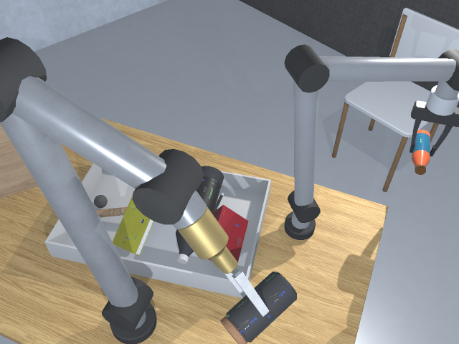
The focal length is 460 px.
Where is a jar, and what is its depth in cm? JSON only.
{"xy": [249, 315], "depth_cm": 89.2}
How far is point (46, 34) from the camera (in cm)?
367.3
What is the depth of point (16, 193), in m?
1.565
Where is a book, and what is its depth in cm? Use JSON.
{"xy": [133, 230], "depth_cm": 136.5}
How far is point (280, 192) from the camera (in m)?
1.580
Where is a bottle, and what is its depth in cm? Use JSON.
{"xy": [421, 152], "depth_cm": 135.0}
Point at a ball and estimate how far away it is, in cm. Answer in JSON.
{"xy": [100, 201], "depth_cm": 149.3}
